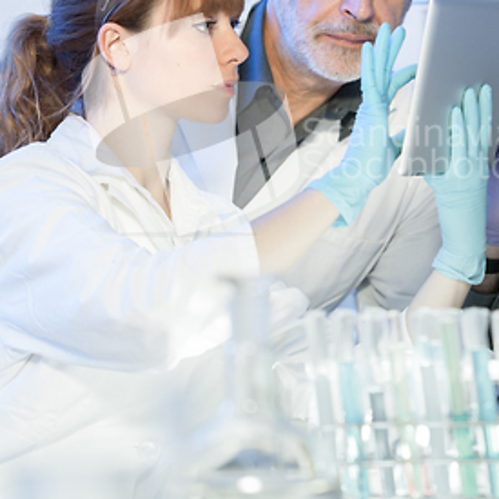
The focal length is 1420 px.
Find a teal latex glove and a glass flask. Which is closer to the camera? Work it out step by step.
Teal latex glove: at (369, 129), depth ≈ 148.4 cm
Glass flask: at (258, 459), depth ≈ 113.2 cm
Depths: 113.2 < 148.4
Closer: glass flask
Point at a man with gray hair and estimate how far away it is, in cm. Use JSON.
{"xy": [316, 68], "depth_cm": 165.0}
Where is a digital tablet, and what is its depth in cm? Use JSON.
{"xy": [456, 69], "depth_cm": 149.4}
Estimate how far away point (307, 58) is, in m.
1.653
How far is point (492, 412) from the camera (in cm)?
130.3
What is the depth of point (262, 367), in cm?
115.3
